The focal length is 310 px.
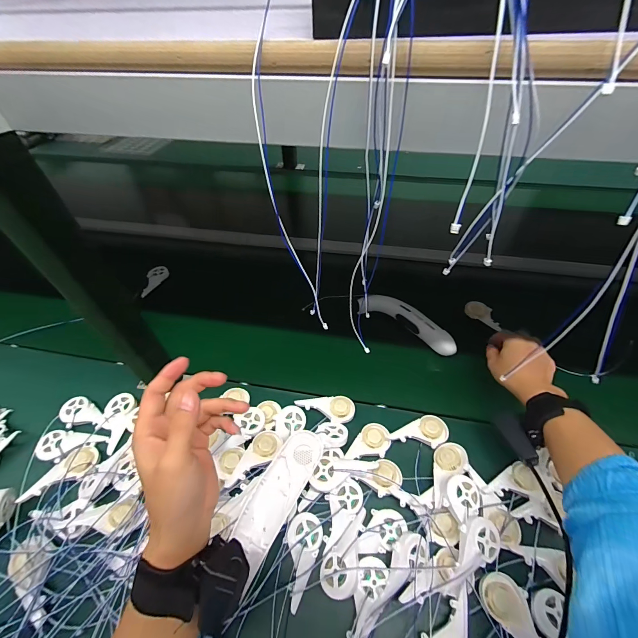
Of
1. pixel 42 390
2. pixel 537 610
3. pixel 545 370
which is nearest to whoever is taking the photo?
pixel 537 610

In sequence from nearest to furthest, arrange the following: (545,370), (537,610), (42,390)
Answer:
(537,610) < (545,370) < (42,390)

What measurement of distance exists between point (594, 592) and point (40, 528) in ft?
1.897

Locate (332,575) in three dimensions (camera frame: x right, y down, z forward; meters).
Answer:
(0.016, 0.295, 0.352)

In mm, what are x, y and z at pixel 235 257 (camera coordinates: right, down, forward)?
(-242, -177, 879)

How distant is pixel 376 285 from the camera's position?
0.728 metres

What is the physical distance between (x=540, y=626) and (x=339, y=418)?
1.015 ft

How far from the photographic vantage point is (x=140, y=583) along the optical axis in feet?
0.775

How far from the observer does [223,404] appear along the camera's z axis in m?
0.293

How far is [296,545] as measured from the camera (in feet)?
1.224

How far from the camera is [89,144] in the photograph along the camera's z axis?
136.3cm

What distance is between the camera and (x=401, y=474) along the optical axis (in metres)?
0.425

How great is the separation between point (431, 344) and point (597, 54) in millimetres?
457

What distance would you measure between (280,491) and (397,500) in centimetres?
15.6

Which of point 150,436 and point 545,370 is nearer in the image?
point 150,436

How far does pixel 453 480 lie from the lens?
0.395m

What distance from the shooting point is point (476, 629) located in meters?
0.333

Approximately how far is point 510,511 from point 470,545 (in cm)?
8.9

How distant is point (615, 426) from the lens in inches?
26.77

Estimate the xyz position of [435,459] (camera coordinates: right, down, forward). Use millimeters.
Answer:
(168, 203, 441)

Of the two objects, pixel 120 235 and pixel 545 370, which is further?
pixel 120 235

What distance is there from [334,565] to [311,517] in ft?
0.182
